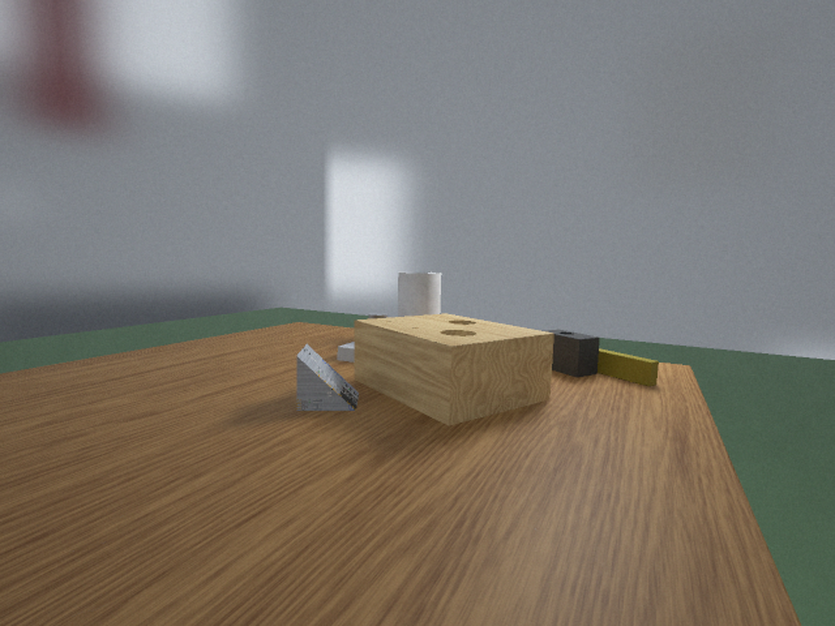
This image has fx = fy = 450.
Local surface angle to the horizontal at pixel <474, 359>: 90 deg
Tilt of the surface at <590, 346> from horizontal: 89 deg
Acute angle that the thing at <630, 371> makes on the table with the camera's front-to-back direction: 32 deg
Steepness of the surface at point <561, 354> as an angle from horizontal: 90 deg
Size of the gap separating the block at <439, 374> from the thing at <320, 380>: 21 mm
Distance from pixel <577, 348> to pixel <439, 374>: 257 mm
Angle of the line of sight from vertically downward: 83 deg
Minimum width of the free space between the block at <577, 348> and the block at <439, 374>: 109 mm
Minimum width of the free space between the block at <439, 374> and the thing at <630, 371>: 152 mm
